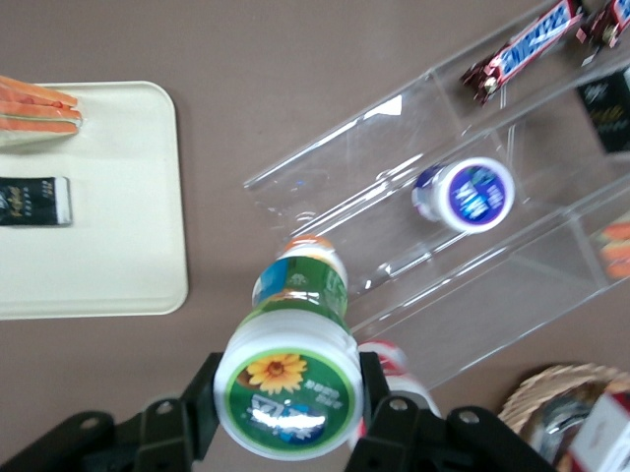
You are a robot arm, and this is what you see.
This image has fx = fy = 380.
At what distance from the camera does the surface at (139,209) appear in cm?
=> 44.2
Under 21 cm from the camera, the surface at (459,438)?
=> Yes.
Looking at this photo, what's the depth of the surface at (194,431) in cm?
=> 11.0
